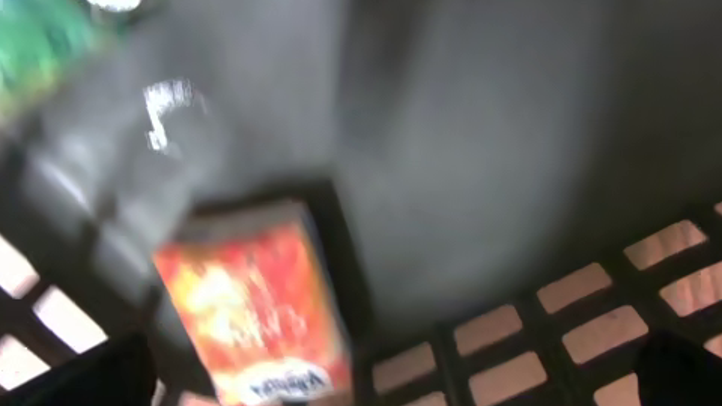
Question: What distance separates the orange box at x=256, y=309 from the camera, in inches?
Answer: Depth: 6.7 inches.

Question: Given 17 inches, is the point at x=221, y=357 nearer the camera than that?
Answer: yes

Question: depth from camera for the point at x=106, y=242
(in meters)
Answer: Around 0.191 meters.

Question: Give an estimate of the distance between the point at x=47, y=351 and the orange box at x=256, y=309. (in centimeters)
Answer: It's about 6.8 centimeters.

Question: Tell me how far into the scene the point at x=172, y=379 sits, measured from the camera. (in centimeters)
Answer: The depth is 21.3 centimeters.

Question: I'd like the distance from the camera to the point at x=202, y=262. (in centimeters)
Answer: Depth: 16.4 centimeters.

